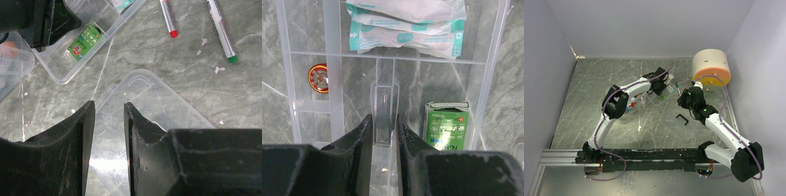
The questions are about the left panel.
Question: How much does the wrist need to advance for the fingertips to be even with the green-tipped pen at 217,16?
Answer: 12.6 cm.

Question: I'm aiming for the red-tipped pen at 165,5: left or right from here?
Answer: Right.

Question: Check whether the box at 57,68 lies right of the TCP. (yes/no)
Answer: No.

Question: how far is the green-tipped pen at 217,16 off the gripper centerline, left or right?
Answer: Right by 12.9 cm.

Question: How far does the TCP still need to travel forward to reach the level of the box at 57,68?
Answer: 14.6 cm.

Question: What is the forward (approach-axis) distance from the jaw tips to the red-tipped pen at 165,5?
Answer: 16.0 cm.

